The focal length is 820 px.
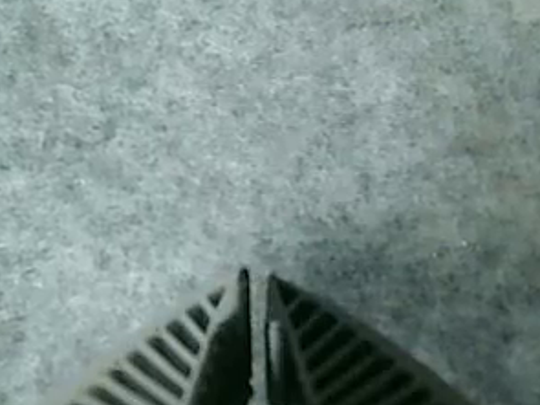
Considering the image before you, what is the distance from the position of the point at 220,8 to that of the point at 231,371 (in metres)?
0.08

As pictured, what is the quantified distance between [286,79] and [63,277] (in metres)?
0.06

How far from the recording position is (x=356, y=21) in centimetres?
16.5

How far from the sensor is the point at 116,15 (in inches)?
6.66

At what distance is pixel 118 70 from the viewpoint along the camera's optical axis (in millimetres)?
166

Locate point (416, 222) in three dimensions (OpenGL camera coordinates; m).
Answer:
(0.027, -0.004, -0.154)

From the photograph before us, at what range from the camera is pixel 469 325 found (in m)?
0.15

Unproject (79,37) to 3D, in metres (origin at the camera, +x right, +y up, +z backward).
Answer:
(-0.039, 0.033, -0.168)

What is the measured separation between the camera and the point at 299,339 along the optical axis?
4.44 inches

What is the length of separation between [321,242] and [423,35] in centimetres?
4.7

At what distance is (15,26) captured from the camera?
170mm

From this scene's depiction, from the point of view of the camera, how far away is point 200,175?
15.9 centimetres

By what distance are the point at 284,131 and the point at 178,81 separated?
0.02 m

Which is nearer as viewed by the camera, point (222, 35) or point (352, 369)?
point (352, 369)

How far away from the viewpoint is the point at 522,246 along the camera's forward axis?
0.15 meters

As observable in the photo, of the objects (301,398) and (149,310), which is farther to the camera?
(149,310)

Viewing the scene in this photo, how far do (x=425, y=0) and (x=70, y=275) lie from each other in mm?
88

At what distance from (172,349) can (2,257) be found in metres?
0.06

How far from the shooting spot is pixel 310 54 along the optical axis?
6.46 inches

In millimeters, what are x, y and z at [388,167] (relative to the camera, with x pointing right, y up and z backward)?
(23, 7, -157)

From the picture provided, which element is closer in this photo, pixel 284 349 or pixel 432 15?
pixel 284 349
